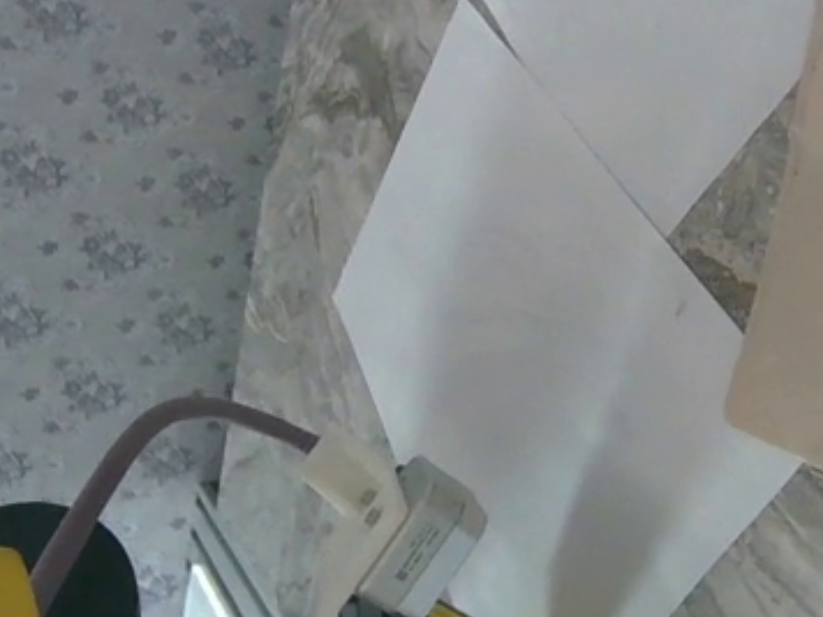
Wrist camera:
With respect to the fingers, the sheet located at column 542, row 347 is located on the right.
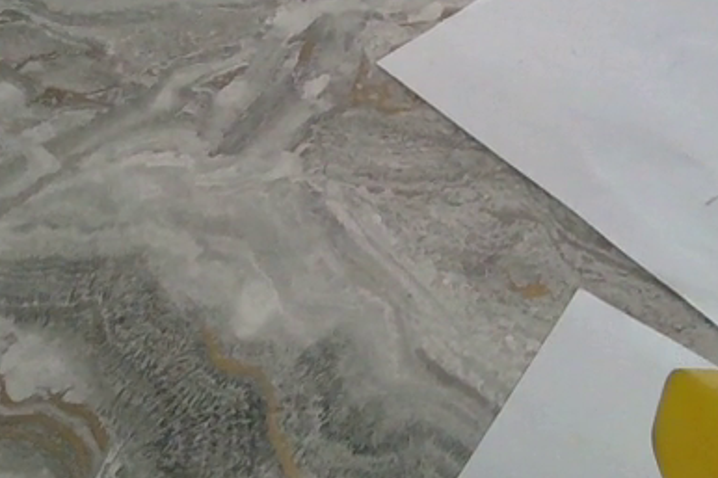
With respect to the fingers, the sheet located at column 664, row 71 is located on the right.
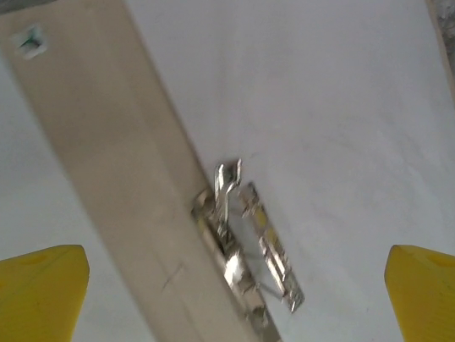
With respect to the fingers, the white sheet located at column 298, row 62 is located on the right.
